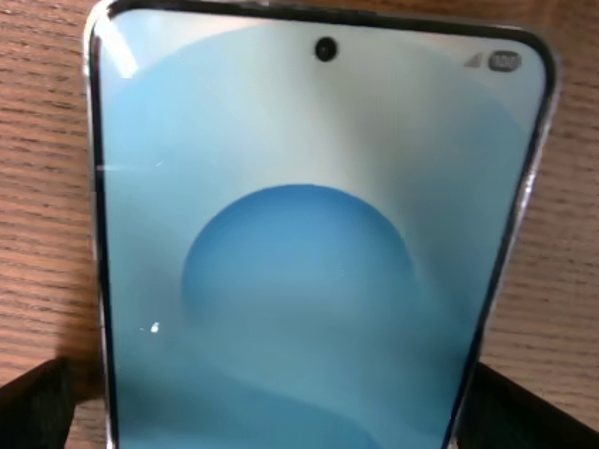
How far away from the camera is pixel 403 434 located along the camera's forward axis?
0.315 feet

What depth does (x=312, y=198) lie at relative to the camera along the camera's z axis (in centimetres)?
7.6

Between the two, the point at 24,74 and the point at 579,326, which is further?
the point at 579,326

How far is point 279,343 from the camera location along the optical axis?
0.280 ft

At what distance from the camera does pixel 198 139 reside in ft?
0.24

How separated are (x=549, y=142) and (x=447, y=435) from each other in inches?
2.45

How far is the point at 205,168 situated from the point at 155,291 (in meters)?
0.02

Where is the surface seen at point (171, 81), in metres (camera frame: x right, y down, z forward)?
(-0.019, -0.022, 0.069)

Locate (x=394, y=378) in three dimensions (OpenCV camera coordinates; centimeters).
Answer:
(1.8, 3.0, 9.1)

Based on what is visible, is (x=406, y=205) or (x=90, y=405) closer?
(x=406, y=205)

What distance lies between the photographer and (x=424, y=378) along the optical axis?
92mm

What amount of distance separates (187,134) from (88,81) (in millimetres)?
20

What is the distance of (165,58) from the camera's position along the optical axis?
6.8 centimetres

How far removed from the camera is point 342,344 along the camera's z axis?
0.09 metres

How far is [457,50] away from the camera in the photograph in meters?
0.07

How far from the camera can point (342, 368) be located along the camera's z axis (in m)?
0.09

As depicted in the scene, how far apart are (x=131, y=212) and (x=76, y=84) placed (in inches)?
0.92

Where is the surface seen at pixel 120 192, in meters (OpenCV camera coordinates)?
(-0.030, -0.005, 0.074)

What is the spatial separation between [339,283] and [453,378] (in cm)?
3.3

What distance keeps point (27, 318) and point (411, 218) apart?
7.7 cm
